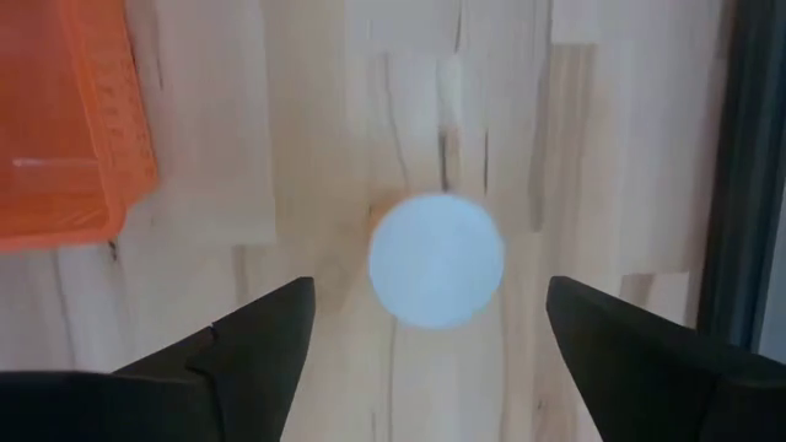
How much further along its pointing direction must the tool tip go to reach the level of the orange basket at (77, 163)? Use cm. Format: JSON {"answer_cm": 7.2}
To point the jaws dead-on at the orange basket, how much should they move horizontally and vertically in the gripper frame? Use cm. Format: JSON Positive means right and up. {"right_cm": -14.6, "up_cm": 2.0}
